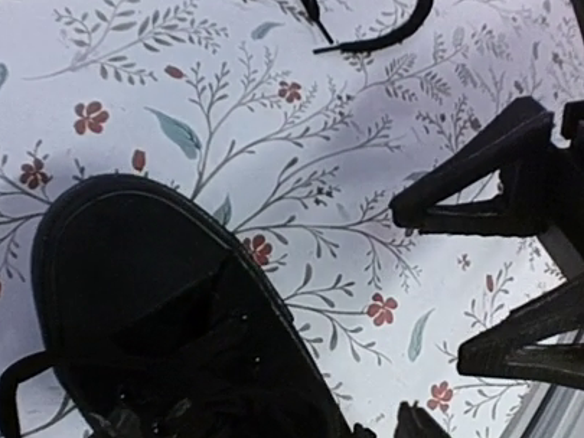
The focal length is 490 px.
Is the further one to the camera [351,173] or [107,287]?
[351,173]

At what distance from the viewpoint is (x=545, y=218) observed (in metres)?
0.209

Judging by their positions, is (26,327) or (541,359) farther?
(26,327)

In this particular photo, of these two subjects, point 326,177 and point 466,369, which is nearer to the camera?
point 466,369

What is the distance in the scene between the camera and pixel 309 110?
0.838 ft

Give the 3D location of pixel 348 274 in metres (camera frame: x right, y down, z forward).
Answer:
(0.028, 0.028, 0.243)

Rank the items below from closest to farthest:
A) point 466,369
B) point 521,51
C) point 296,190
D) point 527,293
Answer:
point 466,369
point 296,190
point 527,293
point 521,51

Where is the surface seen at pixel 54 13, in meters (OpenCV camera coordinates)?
(-0.114, -0.097, 0.202)

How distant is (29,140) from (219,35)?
4.41 inches

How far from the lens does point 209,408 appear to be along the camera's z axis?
5.93 inches

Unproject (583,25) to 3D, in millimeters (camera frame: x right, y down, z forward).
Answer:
(97, -61, 133)

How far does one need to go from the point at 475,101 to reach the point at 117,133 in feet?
0.799

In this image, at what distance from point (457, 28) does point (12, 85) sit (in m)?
0.306

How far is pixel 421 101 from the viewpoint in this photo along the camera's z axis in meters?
0.298

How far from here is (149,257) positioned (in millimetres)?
154

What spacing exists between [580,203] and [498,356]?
89mm

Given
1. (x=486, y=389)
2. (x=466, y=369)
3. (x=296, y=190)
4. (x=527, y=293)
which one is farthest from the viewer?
(x=527, y=293)

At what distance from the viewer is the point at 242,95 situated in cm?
23.9

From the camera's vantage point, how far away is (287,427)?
0.549 feet

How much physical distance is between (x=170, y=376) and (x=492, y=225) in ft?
0.503

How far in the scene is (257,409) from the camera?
15.9 cm

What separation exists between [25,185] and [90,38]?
0.257 feet

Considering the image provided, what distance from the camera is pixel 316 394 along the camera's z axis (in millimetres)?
185
